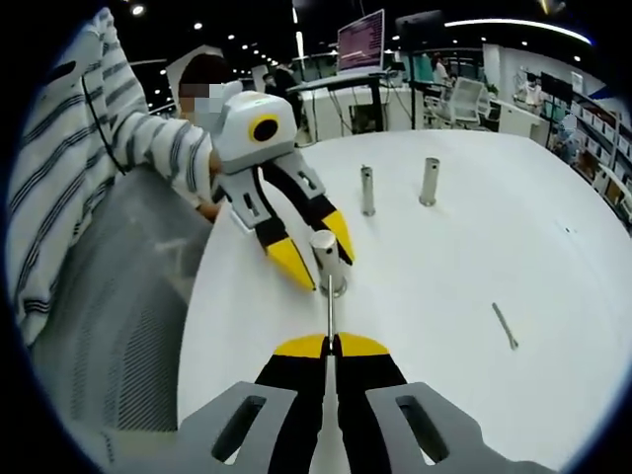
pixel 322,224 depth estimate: 7.2 inches
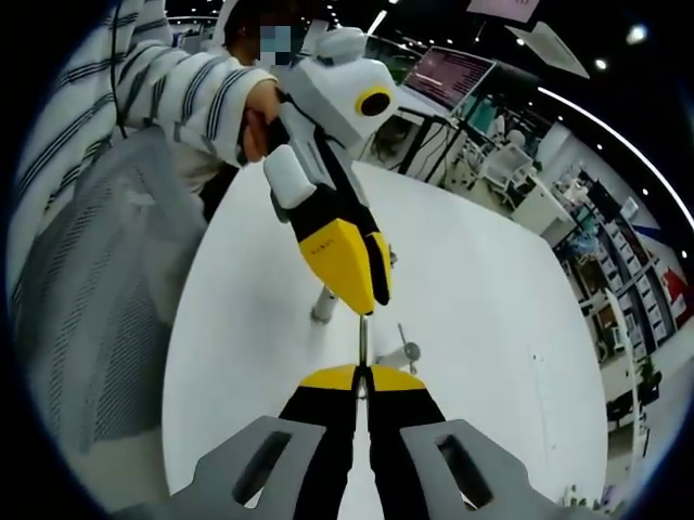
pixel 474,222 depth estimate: 21.6 inches
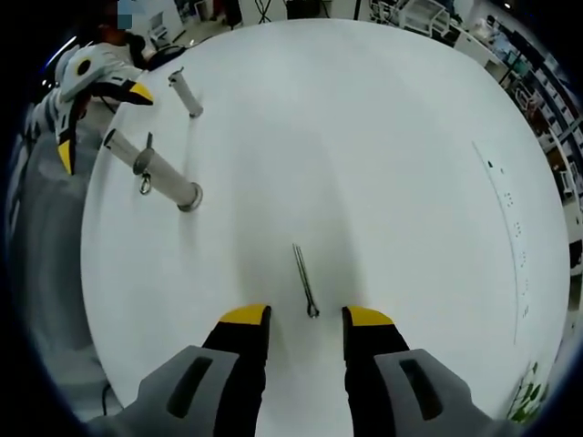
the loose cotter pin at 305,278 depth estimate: 5.1 inches
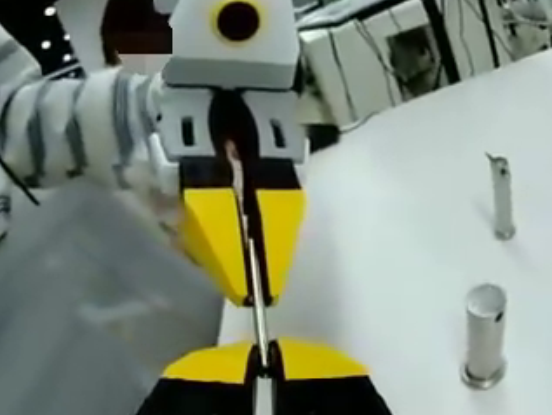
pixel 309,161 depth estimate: 20.0 inches
